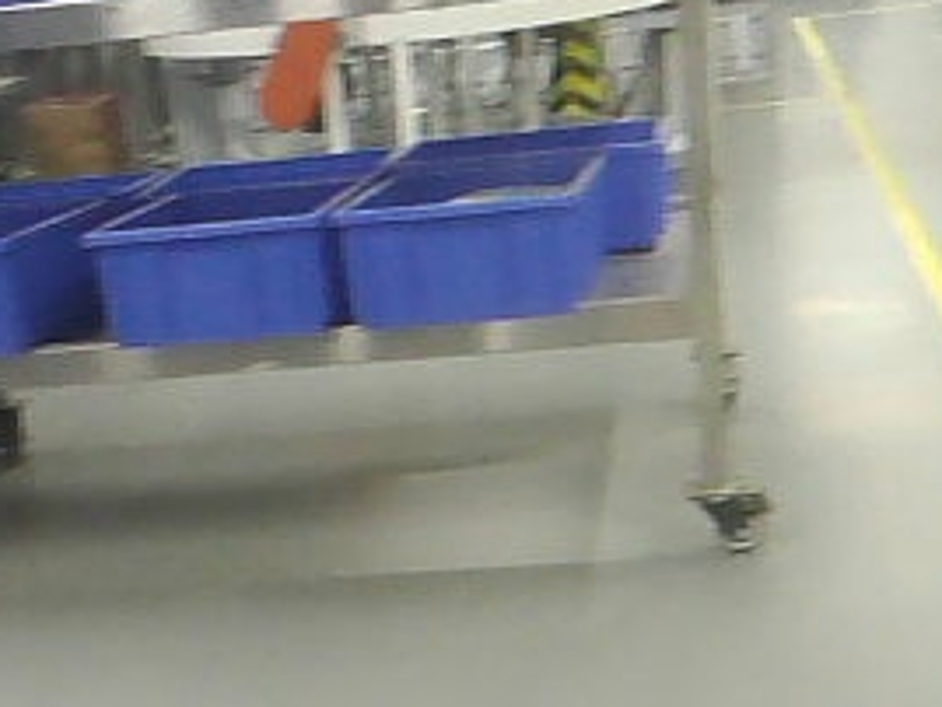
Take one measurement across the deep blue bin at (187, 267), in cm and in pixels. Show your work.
Real size ~ 33.6 cm
Edges: (98, 274), (336, 256)
Apparent size = sqrt((336 - 98)**2 + (274 - 256)**2) = 239 px
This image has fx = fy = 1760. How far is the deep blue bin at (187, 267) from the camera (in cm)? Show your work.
Depth = focal length * real size / apparent size = 1760 * 33.6 / 239 = 247.4 cm
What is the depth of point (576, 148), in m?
2.954
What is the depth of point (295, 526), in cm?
292.9
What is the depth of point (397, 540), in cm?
282.0
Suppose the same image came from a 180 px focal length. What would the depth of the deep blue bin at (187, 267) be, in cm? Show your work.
Depth = focal length * real size / apparent size = 180 * 33.6 / 239 = 25.3 cm
